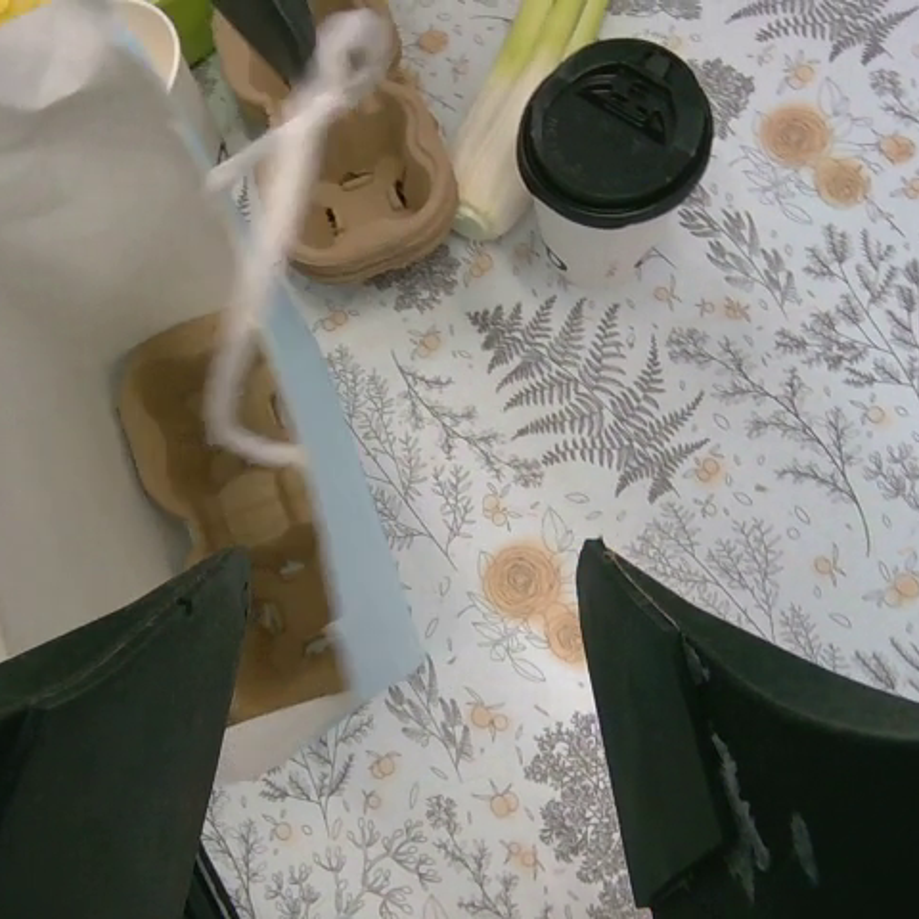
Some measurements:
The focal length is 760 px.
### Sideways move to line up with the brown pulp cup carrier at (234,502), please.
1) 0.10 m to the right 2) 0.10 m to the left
2) 0.10 m to the left

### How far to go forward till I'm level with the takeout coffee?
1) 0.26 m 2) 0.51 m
1) 0.26 m

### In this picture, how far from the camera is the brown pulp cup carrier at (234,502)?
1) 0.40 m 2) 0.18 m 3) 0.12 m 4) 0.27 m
1) 0.40 m

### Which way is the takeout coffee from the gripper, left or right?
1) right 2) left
1) right

